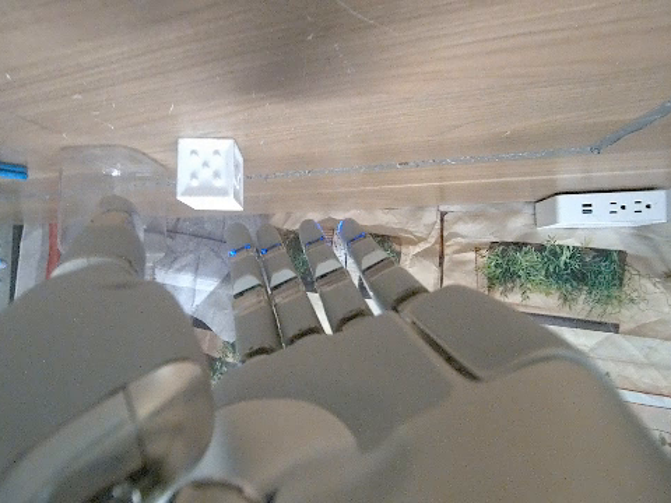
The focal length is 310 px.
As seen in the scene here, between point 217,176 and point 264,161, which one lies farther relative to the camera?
point 264,161

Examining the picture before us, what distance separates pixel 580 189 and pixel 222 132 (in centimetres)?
52.8

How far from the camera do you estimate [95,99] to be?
8.22 inches

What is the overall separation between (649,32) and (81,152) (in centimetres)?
42.4

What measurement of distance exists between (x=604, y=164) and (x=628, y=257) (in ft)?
0.89

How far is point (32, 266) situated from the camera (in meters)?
0.78

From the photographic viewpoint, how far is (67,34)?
0.490 feet

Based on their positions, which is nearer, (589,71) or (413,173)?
(589,71)

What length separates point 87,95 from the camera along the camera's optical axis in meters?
0.20

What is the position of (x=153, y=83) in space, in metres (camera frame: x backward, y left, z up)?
(-0.194, 0.120, 0.101)

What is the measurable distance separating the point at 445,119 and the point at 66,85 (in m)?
0.28

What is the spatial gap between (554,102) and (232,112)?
23.8 centimetres

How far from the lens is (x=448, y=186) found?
485 mm

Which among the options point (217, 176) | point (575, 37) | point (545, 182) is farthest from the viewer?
point (545, 182)

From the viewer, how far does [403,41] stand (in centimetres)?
17.4

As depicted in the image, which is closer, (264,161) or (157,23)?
(157,23)

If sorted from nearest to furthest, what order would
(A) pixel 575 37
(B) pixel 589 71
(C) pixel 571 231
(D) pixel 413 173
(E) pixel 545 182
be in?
(A) pixel 575 37 → (B) pixel 589 71 → (D) pixel 413 173 → (E) pixel 545 182 → (C) pixel 571 231

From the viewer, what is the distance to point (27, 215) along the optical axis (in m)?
0.65

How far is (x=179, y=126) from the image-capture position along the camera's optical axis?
255 mm

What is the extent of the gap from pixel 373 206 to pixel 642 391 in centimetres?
50.9

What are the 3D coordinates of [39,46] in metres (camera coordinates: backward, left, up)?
(-0.155, 0.162, 0.103)

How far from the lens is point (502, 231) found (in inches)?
23.99

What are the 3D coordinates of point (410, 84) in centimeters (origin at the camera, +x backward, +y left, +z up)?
(-21.5, -4.7, 10.0)
